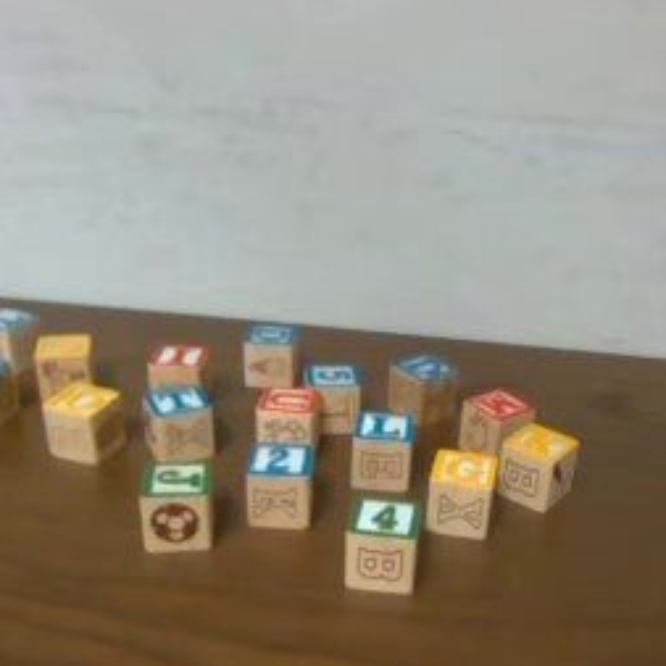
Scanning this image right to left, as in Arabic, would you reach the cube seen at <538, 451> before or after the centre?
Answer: Before.
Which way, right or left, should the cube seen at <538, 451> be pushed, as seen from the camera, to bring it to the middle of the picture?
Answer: Left.
